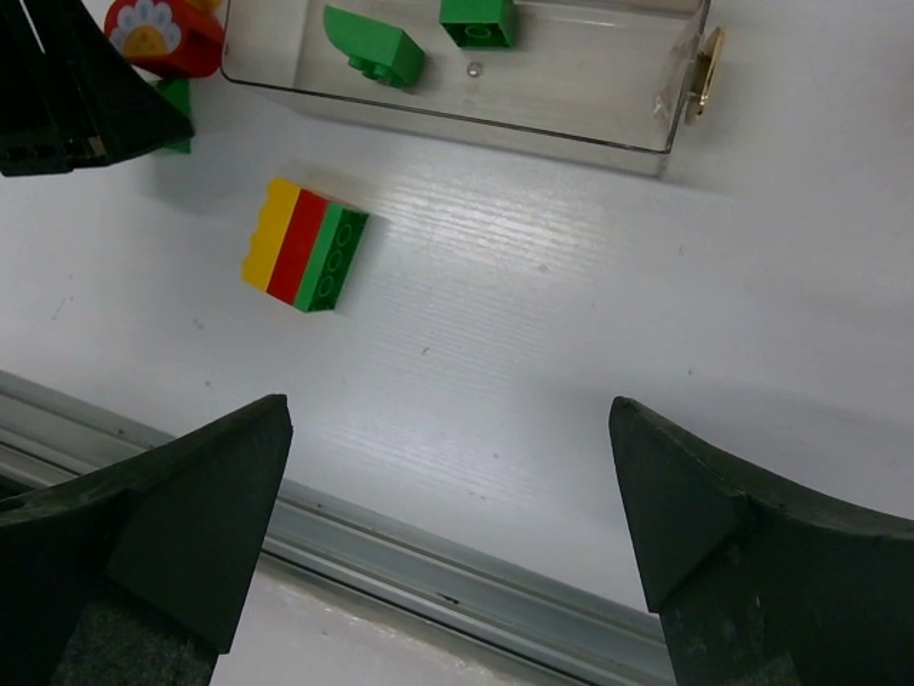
Q: In the approach direction, what's the distance between the fingertips and the small green plastic brick at (x=176, y=89)?
A: 26.8 centimeters
Q: In the approach direction, what's the distance between the fingertips and the green lego at (x=379, y=49)?
A: 21.4 centimeters
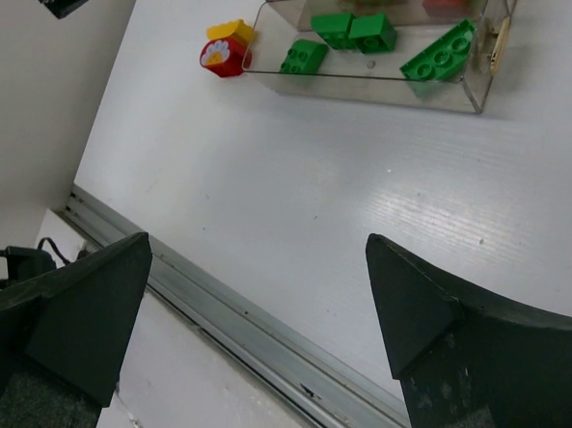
Q: In the approach direction, what's the distance between the fingertips and the red lego at (x=223, y=56)?
A: 34.5 centimeters
Q: In the approach direction, what's the distance between the fingertips and the yellow lego at (x=236, y=30)?
A: 36.9 centimeters
